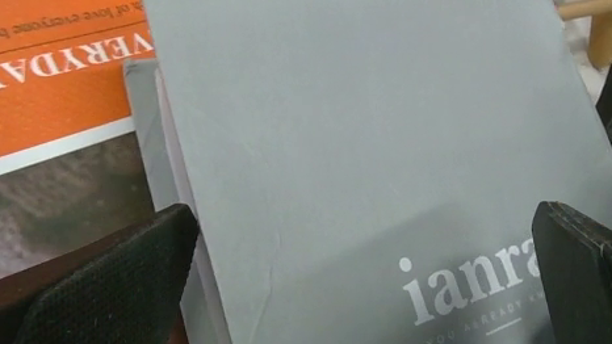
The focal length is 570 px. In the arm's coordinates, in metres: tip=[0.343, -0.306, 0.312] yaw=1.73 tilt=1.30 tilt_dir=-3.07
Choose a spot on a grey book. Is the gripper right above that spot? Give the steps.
Grey book: at (380, 120)
Spot straight below the gripper: (363, 214)
Error right in the image ≈ 0.004 m
Error up in the image ≈ 0.028 m
Image right, in the arm's axes = (cos(yaw), sin(yaw)) = (cos(1.73), sin(1.73)) = (-0.159, 0.987)
Image up, in the arm's axes = (-sin(yaw), cos(yaw)) = (-0.987, -0.159)
Move = error right * image right + error up * image up = 0.004 * (-0.159, 0.987) + 0.028 * (-0.987, -0.159) = (-0.028, -0.001) m
New position = tip + move = (0.343, -0.306) + (-0.028, -0.001) = (0.315, -0.307) m
Length of the move = sqrt((-0.028)^2 + (-0.001)^2) = 0.028 m
Lined up (within 0.02 m)? 0.028 >= 0.02, so no
